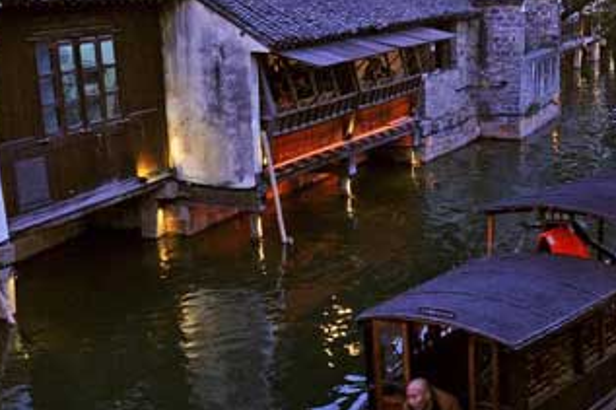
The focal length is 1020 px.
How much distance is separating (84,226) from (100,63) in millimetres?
4711

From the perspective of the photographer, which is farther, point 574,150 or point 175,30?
point 574,150

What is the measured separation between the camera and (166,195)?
22349 millimetres

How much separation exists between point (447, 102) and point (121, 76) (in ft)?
45.9

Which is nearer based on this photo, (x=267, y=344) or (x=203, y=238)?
(x=267, y=344)

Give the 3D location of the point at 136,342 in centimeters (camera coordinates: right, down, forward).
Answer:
(-280, 228, 1704)

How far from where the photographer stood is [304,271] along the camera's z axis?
67.8 feet

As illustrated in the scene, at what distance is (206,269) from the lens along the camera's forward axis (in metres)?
20.8

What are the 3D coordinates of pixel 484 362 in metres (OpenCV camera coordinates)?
(1.95, 1.74, 11.09)

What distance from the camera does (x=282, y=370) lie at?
1574 centimetres

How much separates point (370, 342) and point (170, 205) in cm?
1226

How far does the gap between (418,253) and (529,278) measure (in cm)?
993

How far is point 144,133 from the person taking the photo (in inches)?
843

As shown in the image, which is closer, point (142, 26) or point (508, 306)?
point (508, 306)

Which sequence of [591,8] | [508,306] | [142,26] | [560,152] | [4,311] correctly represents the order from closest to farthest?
1. [508,306]
2. [4,311]
3. [142,26]
4. [560,152]
5. [591,8]

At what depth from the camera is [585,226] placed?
21.6 m

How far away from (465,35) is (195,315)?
59.8ft

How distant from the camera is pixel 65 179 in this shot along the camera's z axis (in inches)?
743

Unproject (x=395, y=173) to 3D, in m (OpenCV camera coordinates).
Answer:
(2.57, -0.91, 29.90)

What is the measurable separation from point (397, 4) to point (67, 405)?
1706cm

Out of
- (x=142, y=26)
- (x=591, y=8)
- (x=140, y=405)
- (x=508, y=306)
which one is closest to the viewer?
(x=508, y=306)

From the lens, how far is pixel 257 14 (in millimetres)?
21863

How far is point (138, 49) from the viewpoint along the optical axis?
69.3 feet
